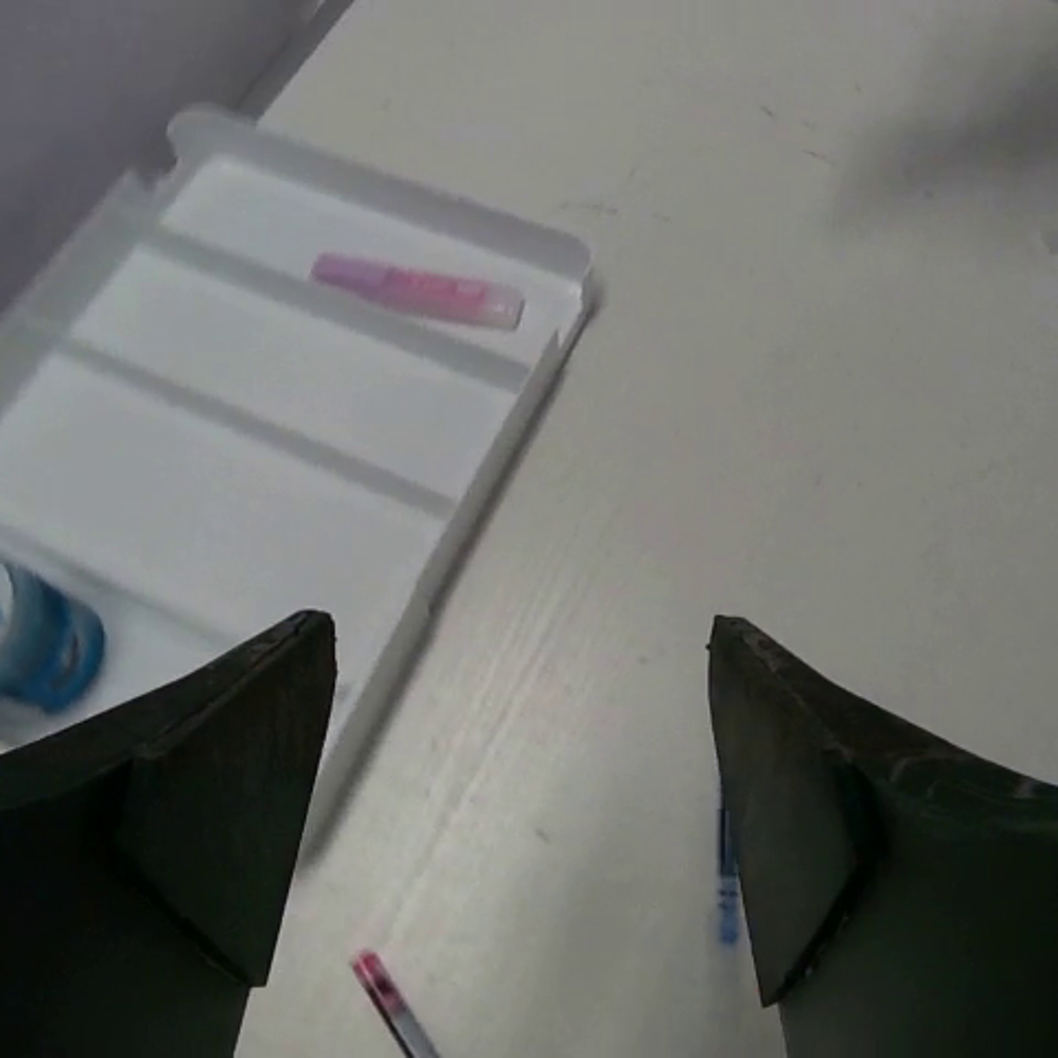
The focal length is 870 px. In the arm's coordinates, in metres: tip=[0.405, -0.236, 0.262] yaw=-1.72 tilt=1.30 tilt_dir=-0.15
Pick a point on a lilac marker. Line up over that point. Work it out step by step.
Lilac marker: pixel (455, 298)
Spot straight below the gripper: (541, 806)
Error right in the picture ≈ -0.049 m
Error up in the picture ≈ 0.266 m
Picture right, in the arm's axes = (cos(yaw), sin(yaw)) = (cos(-1.72), sin(-1.72)) = (-0.149, -0.989)
Picture up, in the arm's axes = (-sin(yaw), cos(yaw)) = (0.989, -0.149)
Move = error right · picture right + error up · picture up = -0.049 · (-0.149, -0.989) + 0.266 · (0.989, -0.149) = (0.270, 0.009) m
New position = tip + move = (0.405, -0.236) + (0.270, 0.009) = (0.675, -0.227) m
Length of the move = √(0.270² + 0.009²) = 0.270 m
Already lined up (within 0.02 m)? 0.270 ≥ 0.02, so no
